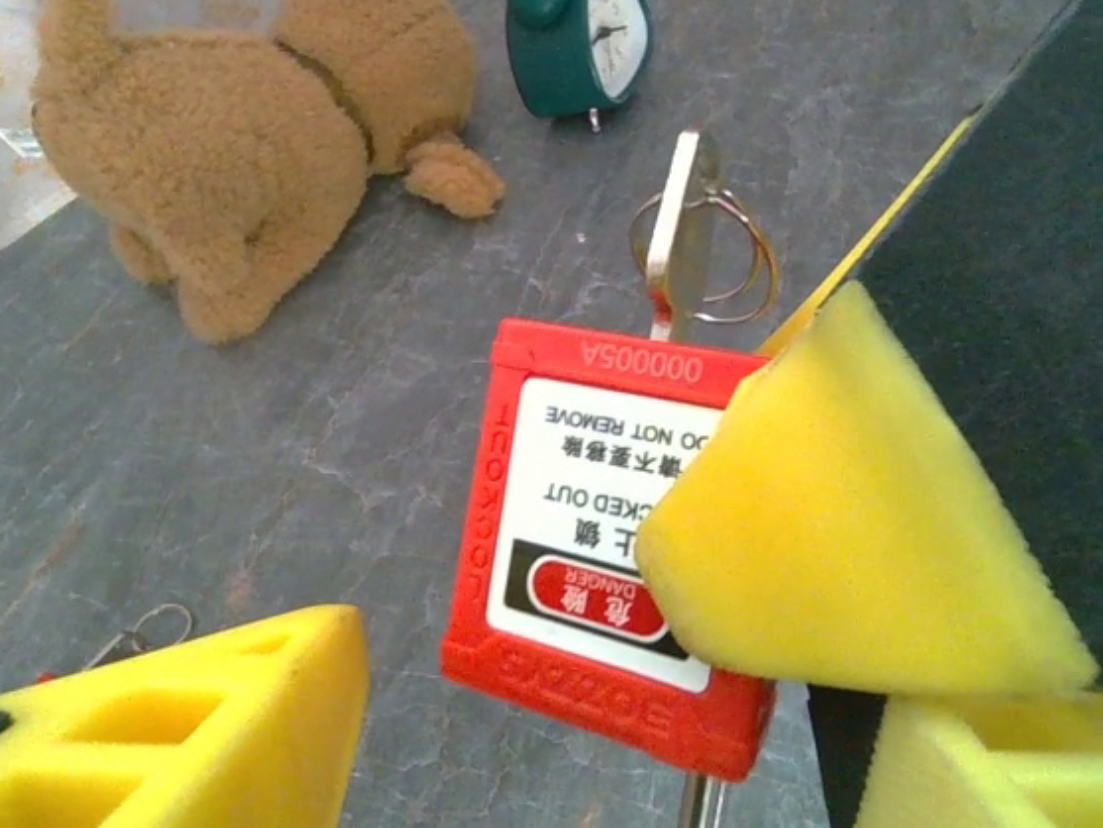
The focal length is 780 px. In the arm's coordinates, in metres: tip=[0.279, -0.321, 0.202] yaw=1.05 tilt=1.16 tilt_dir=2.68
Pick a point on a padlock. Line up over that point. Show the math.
Padlock: at (577, 551)
Where the gripper would land: (576, 642)
Gap right in the picture ≈ 0.002 m
Gap up in the picture ≈ 0.006 m
Picture right, in the arm's axes = (cos(yaw), sin(yaw)) = (cos(1.05), sin(1.05)) = (0.498, 0.867)
Picture up, in the arm's axes = (-sin(yaw), cos(yaw)) = (-0.867, 0.498)
Move = gap right × picture right + gap up × picture up = 0.002 × (0.498, 0.867) + 0.006 × (-0.867, 0.498) = (-0.004, 0.005) m
Goal = tip + move = (0.279, -0.321) + (-0.004, 0.005) = (0.275, -0.316) m
Distance to move = √((-0.004)² + 0.005²) = 0.006 m
Lined up before the move (within 0.02 m)? 0.006 < 0.02, so yes
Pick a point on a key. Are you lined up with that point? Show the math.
Key: at (680, 244)
Where the gripper would land: (576, 642)
Gap right in the picture ≈ 0.017 m
Gap up in the picture ≈ 0.036 m
Picture right, in the arm's axes = (cos(yaw), sin(yaw)) = (cos(1.05), sin(1.05)) = (0.498, 0.867)
Picture up, in the arm's axes = (-sin(yaw), cos(yaw)) = (-0.867, 0.498)
Move = gap right × picture right + gap up × picture up = 0.017 × (0.498, 0.867) + 0.036 × (-0.867, 0.498) = (-0.023, 0.033) m
Goal = tip + move = (0.279, -0.321) + (-0.023, 0.033) = (0.256, -0.288) m
Distance to move = √((-0.023)² + 0.033²) = 0.040 m
Lined up (within 0.02 m)? 0.040 ≥ 0.02, so no
